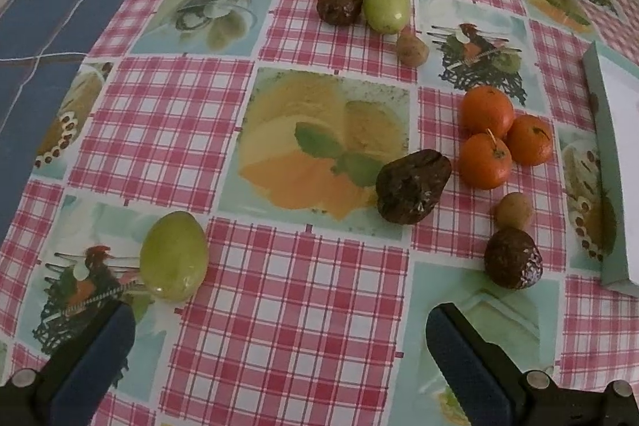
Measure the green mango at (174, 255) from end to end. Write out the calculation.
True span ≈ 5.2 cm
Edge pixels: (161, 300), (188, 212)
Span in the image = sqrt((188 - 161)^2 + (300 - 212)^2) = 92 px
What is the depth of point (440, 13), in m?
0.27
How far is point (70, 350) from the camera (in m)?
0.07
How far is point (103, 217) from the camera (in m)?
0.23
